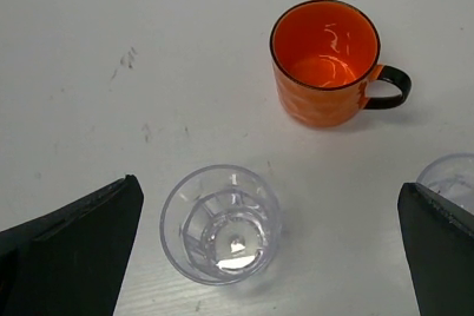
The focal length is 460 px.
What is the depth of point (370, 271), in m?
0.387
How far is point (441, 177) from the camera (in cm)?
35.7
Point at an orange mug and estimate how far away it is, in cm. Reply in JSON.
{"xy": [323, 40], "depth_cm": 42.7}
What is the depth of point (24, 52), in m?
0.481
